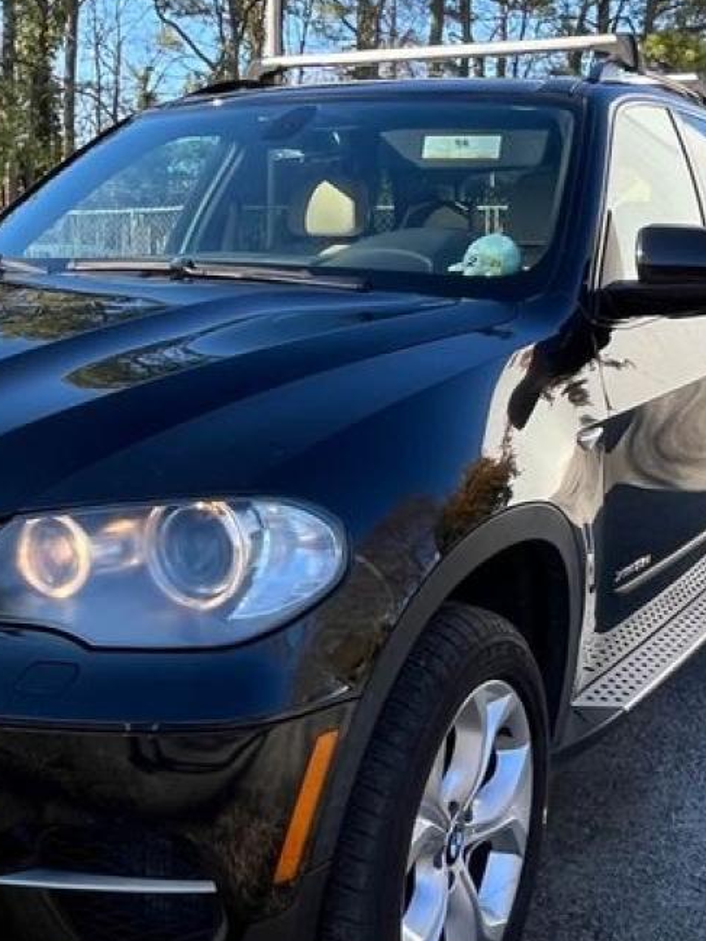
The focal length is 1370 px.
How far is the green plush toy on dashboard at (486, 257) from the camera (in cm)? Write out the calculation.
Endpoints: (449, 266), (523, 266)
Actual size: about 16.9 cm
Size in pixels = 523 - 449 = 74 px
Distance from the camera = focal length * actual size / size in pixels = 1370 * 16.9 / 74 = 312.9 cm
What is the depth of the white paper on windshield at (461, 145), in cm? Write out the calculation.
Endpoints: (420, 148), (502, 147)
Actual size: about 20.6 cm
Size in pixels = sqrt((502 - 420)^2 + (148 - 147)^2) = 82 px
Distance from the camera = focal length * actual size / size in pixels = 1370 * 20.6 / 82 = 344.2 cm
